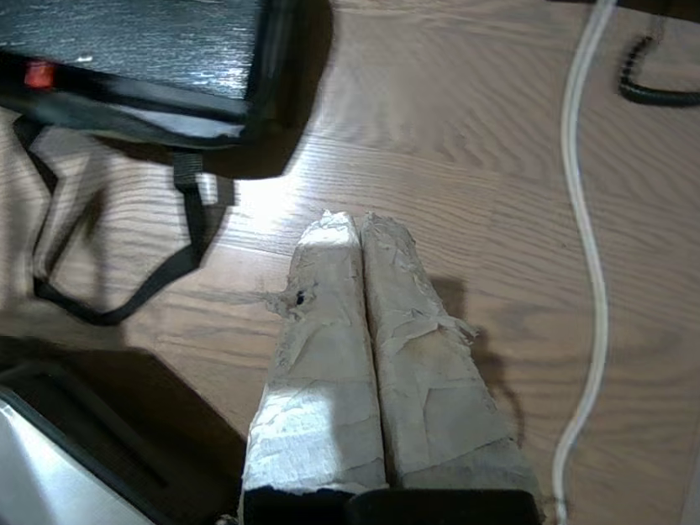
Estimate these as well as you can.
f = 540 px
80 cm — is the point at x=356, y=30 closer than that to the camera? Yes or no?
yes
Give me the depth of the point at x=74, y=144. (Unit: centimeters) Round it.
56 cm
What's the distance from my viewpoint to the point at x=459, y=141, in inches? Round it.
23 in
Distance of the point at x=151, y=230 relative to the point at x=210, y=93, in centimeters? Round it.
21 cm
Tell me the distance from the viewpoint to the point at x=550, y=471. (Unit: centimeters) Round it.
61 cm
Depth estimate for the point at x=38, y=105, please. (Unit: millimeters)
419 mm
